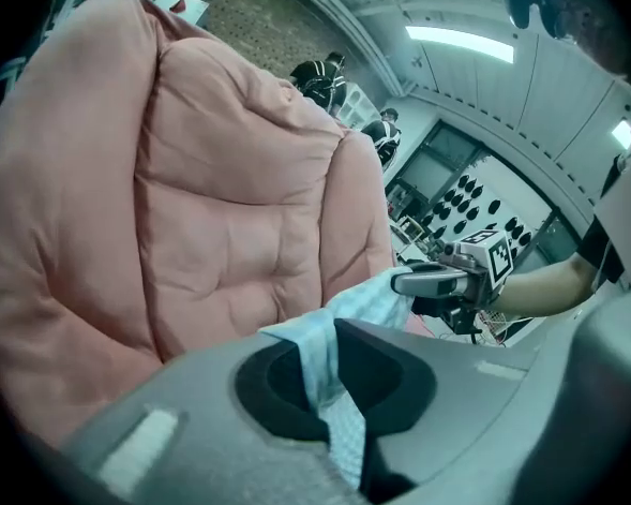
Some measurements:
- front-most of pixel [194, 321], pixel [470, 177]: Pixel [194, 321].
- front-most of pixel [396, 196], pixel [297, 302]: Pixel [297, 302].
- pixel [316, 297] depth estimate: 15.6 in.
